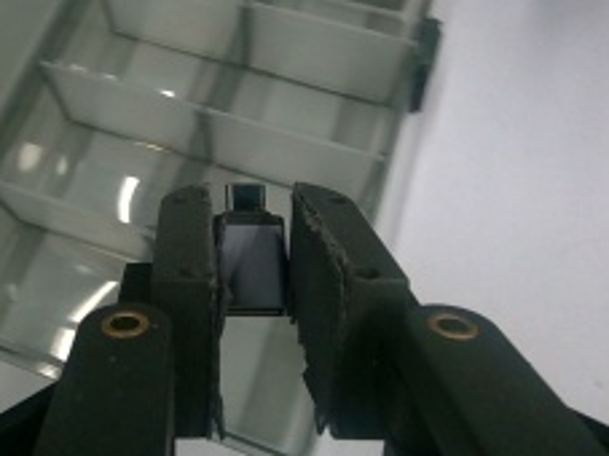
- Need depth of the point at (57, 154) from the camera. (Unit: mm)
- approximately 229 mm
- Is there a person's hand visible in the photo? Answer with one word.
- No
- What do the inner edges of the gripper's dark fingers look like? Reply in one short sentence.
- They look rough and ragged, as if worn or torn.
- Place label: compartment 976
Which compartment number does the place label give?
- Compartment 976
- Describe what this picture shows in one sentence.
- Two dark gripper fingers are around a small grey and black object above a clear divided plastic box on a pale surface.
